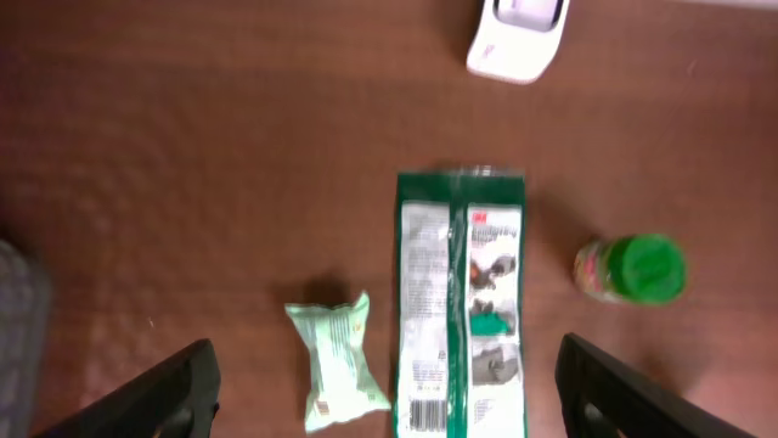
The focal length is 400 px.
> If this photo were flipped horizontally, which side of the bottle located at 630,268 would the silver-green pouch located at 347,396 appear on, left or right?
Right.
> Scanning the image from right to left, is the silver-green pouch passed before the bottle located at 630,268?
No.
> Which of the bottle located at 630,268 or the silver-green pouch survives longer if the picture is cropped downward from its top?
The silver-green pouch.
